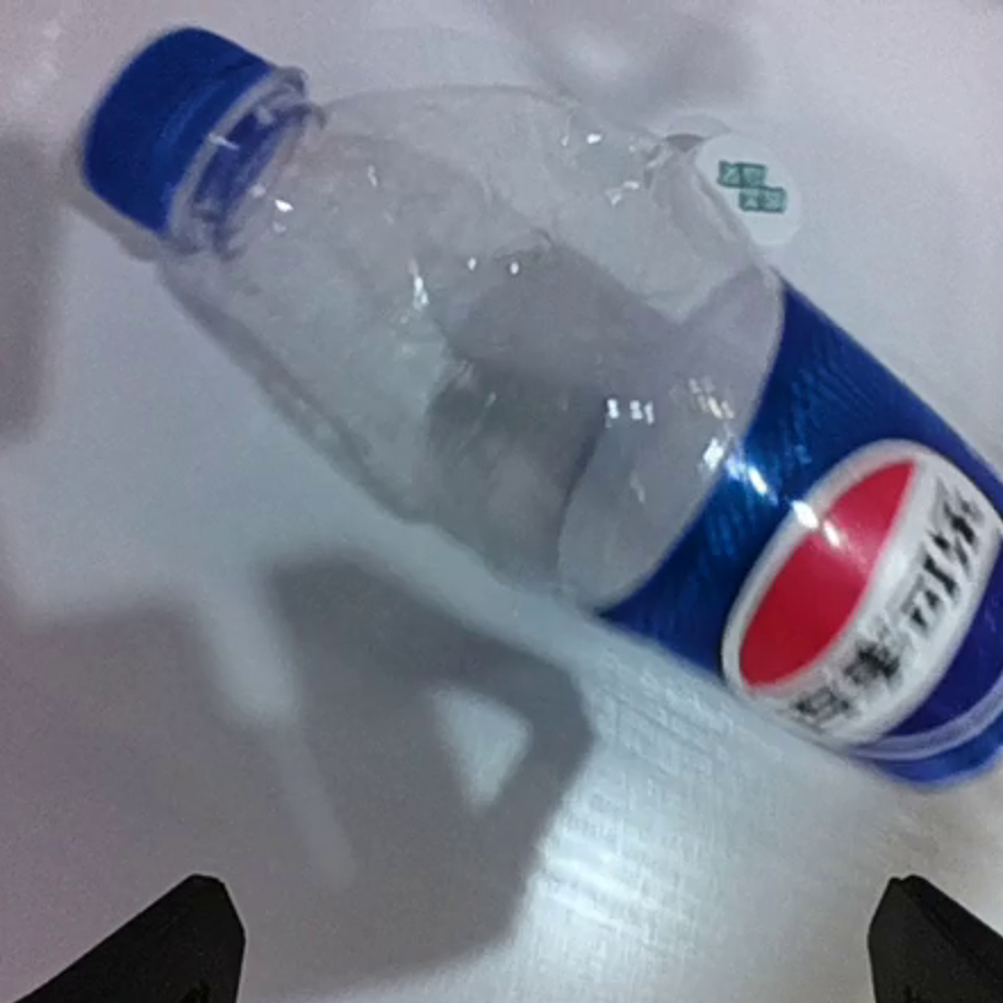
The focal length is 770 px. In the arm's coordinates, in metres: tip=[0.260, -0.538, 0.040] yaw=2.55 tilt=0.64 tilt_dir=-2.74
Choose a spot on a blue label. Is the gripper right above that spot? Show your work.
Blue label: pixel (863, 581)
Where the gripper would land: (466, 846)
Offset right in the image ≈ 0.037 m
Offset up in the image ≈ 0.047 m
Image right, in the arm's axes = (cos(yaw), sin(yaw)) = (cos(2.55), sin(2.55)) = (-0.830, 0.558)
Image up, in the arm's axes = (-sin(yaw), cos(yaw)) = (-0.558, -0.830)
Move = offset right × image right + offset up × image up = 0.037 × (-0.830, 0.558) + 0.047 × (-0.558, -0.830) = (-0.057, -0.018) m
Target = tip + move = (0.260, -0.538) + (-0.057, -0.018) = (0.203, -0.556) m
Length of the move = √((-0.057)² + (-0.018)²) = 0.060 m
Lined up (within 0.02 m)? 0.060 ≥ 0.02, so no
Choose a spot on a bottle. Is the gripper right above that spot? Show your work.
Bottle: pixel (640, 346)
Where the gripper would land: (466, 846)
Offset right in the image ≈ 0.009 m
Offset up in the image ≈ 0.077 m
Image right, in the arm's axes = (cos(yaw), sin(yaw)) = (cos(2.55), sin(2.55)) = (-0.830, 0.558)
Image up, in the arm's axes = (-sin(yaw), cos(yaw)) = (-0.558, -0.830)
Move = offset right × image right + offset up × image up = 0.009 × (-0.830, 0.558) + 0.077 × (-0.558, -0.830) = (-0.050, -0.059) m
Target = tip + move = (0.260, -0.538) + (-0.050, -0.059) = (0.210, -0.597) m
Length of the move = √((-0.050)² + (-0.059)²) = 0.077 m
Lined up (within 0.02 m)? 0.077 ≥ 0.02, so no
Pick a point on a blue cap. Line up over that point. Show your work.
Blue cap: pixel (189, 73)
Where the gripper would land: (466, 846)
Offset right in the image ≈ -0.053 m
Offset up in the image ≈ 0.114 m
Image right, in the arm's axes = (cos(yaw), sin(yaw)) = (cos(2.55), sin(2.55)) = (-0.830, 0.558)
Image up, in the arm's axes = (-sin(yaw), cos(yaw)) = (-0.558, -0.830)
Move = offset right × image right + offset up × image up = -0.053 × (-0.830, 0.558) + 0.114 × (-0.558, -0.830) = (-0.020, -0.124) m
Target = tip + move = (0.260, -0.538) + (-0.020, -0.124) = (0.240, -0.662) m
Length of the move = √((-0.020)² + (-0.124)²) = 0.126 m
Lined up before moving (within 0.02 m)? 0.126 ≥ 0.02, so no
